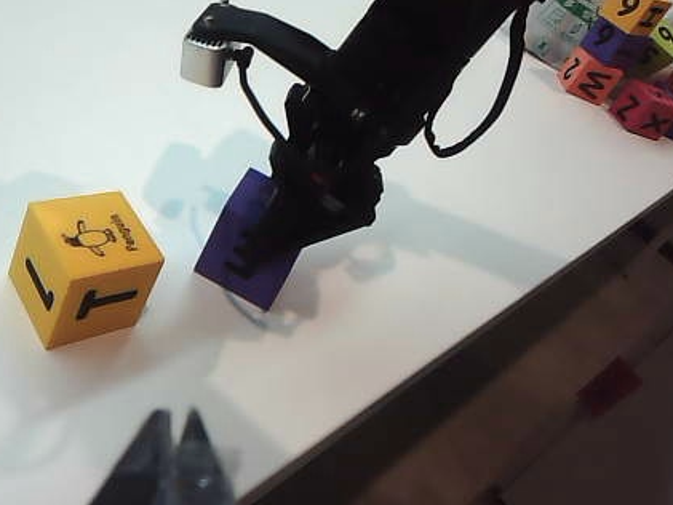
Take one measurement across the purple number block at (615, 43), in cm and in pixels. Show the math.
True span ≈ 4.7 cm
Edge pixels: (607, 65), (621, 29)
Span in the image = √((621 - 607)² + (65 - 29)²) = 39 px
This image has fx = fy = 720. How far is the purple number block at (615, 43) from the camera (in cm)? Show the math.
Depth = focal length · true span / span in the image = 720 · 4.7 / 39 = 86.8 cm
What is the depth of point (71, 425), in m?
0.323
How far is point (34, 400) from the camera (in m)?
0.325
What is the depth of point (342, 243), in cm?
50.9
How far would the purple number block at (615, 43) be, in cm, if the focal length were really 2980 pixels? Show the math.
Depth = focal length · true span / span in the image = 2980 · 4.7 / 39 = 359.1 cm
